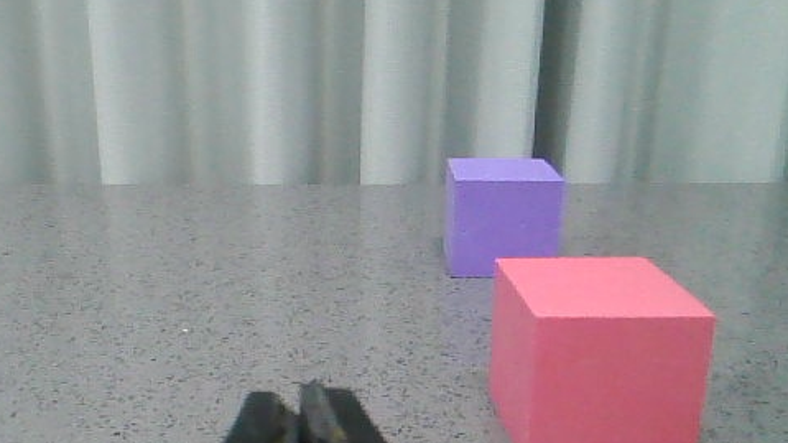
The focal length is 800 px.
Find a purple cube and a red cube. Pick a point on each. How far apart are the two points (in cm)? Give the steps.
Purple cube: pixel (504, 201), depth ≈ 46.2 cm
Red cube: pixel (599, 338), depth ≈ 27.5 cm
Difference in the image plane ≈ 6.2 cm
Depth difference = 46.2 - 27.5 = 18.7 cm
Total distance = sqrt(difference in the image plane^2 + depth difference^2) = sqrt(6.2^2 + 18.7^2) = 19.7 cm
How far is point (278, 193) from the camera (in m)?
0.677
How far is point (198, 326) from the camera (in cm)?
41.8
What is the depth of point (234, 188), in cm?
69.8
